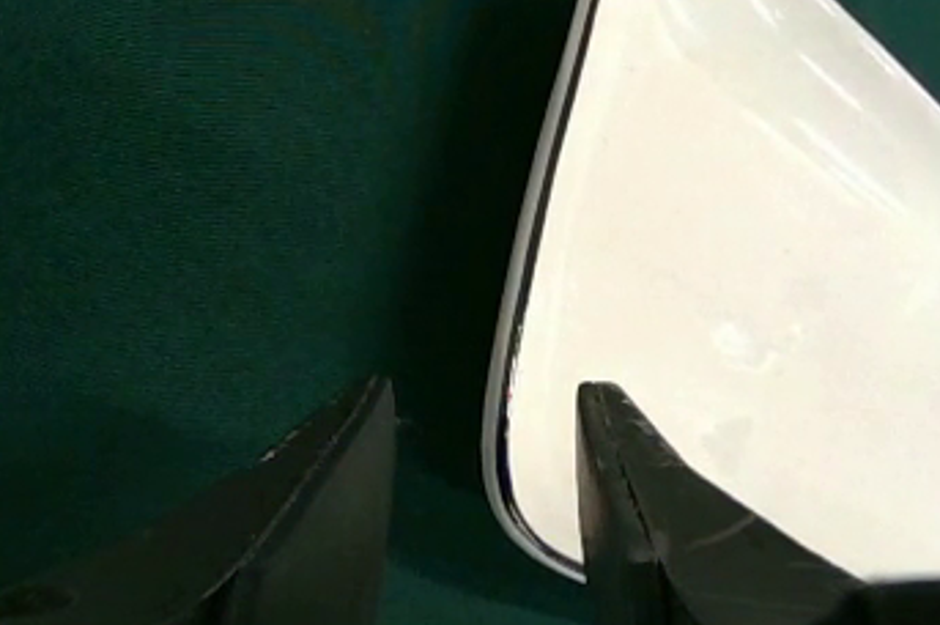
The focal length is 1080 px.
sideways offset of the glossy cream rounded-rectangle plate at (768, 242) from fingertips	Right by 6cm.
the green placemat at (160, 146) side-to-side offset relative to the gripper	Left by 6cm.
the green placemat z-depth	18cm.
estimated depth of the glossy cream rounded-rectangle plate	27cm.
